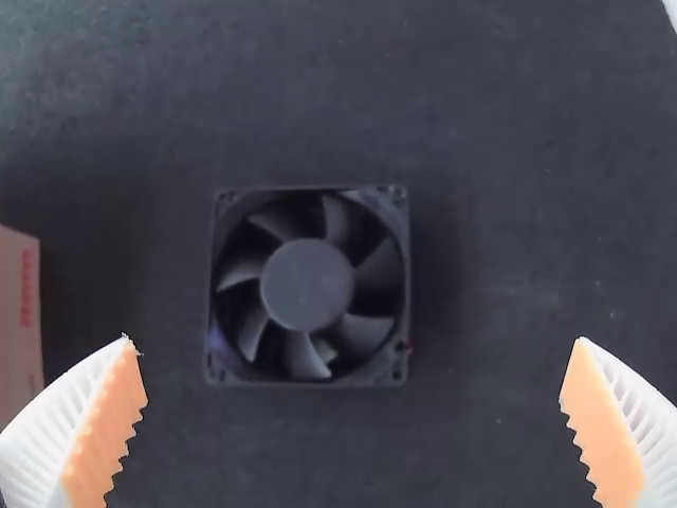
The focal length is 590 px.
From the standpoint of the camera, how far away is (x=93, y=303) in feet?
0.99

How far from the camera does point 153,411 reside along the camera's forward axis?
290mm

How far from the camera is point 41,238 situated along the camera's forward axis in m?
0.31

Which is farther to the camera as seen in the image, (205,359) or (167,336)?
(167,336)

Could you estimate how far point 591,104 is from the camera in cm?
30.5

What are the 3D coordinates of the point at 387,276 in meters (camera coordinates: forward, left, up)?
(0.267, -0.019, -0.005)

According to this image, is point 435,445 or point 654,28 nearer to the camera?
point 435,445

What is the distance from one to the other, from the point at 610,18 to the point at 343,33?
180mm

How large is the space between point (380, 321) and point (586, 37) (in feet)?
0.73

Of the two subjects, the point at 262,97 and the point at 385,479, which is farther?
the point at 262,97

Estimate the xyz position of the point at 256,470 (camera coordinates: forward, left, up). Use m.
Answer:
(0.283, 0.047, -0.106)

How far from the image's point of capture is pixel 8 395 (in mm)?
255

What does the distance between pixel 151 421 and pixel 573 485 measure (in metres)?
0.23

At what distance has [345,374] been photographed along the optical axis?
0.26 m

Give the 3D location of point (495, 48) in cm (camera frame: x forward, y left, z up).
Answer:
(31.4, -8.8, 13.0)

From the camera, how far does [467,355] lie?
0.936ft

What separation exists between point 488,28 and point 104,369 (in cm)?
29.6

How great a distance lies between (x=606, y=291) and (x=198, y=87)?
25.8 centimetres

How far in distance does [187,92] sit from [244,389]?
173 millimetres

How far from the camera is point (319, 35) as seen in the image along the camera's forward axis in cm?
32.1

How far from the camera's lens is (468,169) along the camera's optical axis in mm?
302
